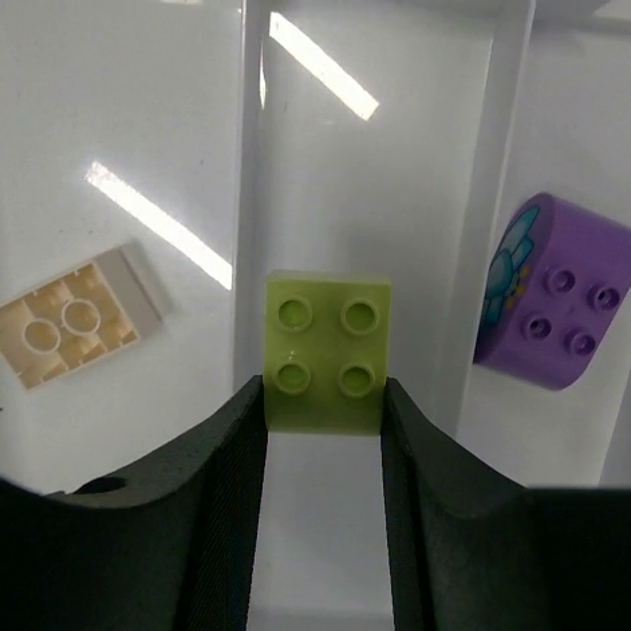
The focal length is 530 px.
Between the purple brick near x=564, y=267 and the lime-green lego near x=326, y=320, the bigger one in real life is the purple brick.
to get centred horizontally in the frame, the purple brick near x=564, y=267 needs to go left.
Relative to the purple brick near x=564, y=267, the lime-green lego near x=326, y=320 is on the left in the image.
